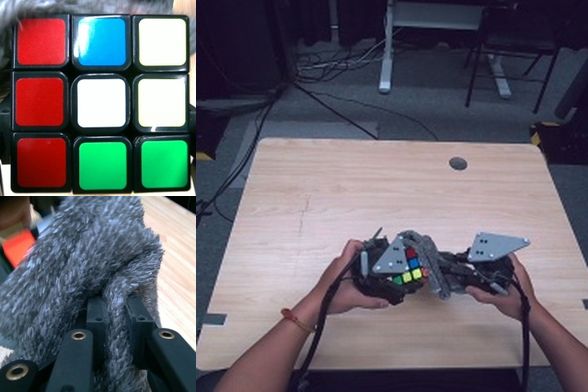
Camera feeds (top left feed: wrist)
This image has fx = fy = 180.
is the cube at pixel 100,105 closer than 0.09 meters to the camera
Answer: Yes
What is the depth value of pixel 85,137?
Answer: 6.9 centimeters
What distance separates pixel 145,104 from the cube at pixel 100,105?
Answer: 1.8 centimeters
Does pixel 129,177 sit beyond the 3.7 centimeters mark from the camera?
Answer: Yes
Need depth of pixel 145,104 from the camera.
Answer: 7.3 centimeters
